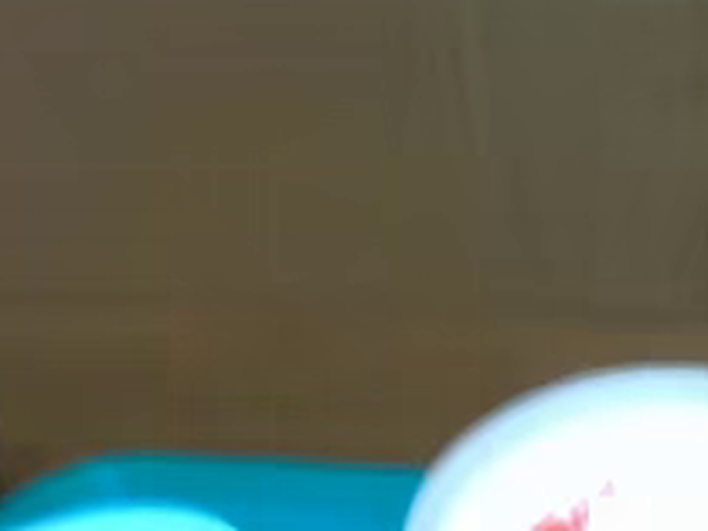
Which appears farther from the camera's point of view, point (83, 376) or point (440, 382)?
point (83, 376)

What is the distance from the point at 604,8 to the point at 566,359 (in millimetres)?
202

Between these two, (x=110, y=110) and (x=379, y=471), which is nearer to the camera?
(x=379, y=471)

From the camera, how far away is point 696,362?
23.38 inches

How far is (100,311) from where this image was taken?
0.865 meters

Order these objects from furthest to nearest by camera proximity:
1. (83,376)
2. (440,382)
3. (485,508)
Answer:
(83,376) > (440,382) > (485,508)

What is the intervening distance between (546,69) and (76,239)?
409 mm

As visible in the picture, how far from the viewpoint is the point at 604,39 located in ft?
2.049

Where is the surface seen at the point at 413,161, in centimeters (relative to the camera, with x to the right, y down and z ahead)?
(4.1, -6.6, 71.7)

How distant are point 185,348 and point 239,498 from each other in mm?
228

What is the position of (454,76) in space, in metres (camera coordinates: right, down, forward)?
(0.063, -0.115, 0.681)

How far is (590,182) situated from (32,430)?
360mm

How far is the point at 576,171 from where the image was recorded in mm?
662

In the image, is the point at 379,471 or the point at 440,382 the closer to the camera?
the point at 379,471

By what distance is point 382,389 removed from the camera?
0.644 m

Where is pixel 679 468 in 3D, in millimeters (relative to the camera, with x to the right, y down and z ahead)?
(141, 88, 460)

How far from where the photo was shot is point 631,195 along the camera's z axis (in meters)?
0.649

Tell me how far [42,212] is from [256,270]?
0.188 meters

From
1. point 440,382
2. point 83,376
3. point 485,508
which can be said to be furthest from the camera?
point 83,376

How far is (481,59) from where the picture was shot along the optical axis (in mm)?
668

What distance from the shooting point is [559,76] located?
0.645m

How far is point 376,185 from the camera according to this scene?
0.738 metres

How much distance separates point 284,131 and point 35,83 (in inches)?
8.04
